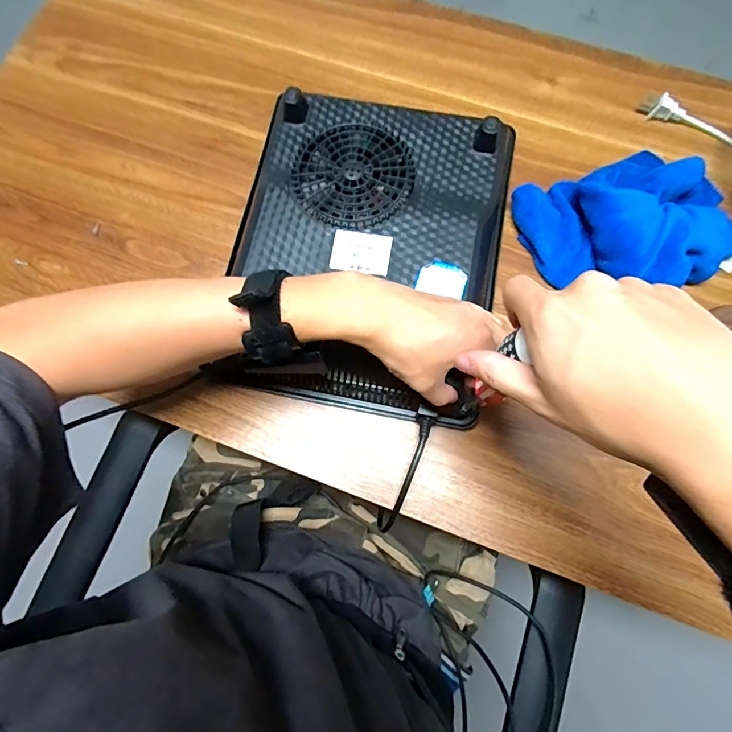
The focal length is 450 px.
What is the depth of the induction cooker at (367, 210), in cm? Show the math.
Edges: (384, 104), (339, 406)
Physical size ≈ 30.8 cm
Size in pixels = √((384 - 339)² + (406 - 104)²) = 305 px
Depth = focal length × physical size / size in pixels = 450 × 30.8 / 305 = 45.4 cm
